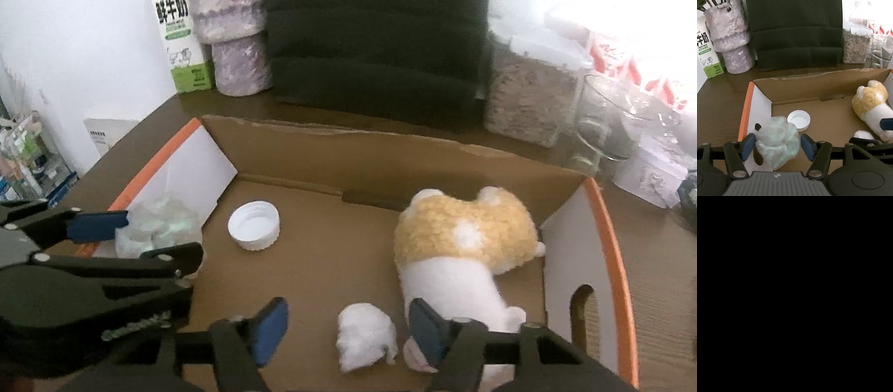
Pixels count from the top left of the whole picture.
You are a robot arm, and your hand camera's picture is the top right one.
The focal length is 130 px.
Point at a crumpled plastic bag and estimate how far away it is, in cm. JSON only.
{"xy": [777, 144], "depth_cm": 13.6}
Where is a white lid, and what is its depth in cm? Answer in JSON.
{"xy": [799, 120], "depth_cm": 22.7}
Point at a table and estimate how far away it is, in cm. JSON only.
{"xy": [713, 106], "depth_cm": 32.3}
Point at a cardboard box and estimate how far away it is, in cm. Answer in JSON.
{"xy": [813, 78], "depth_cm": 23.9}
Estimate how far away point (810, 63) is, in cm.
37.1
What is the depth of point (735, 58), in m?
0.38
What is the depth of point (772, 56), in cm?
36.7
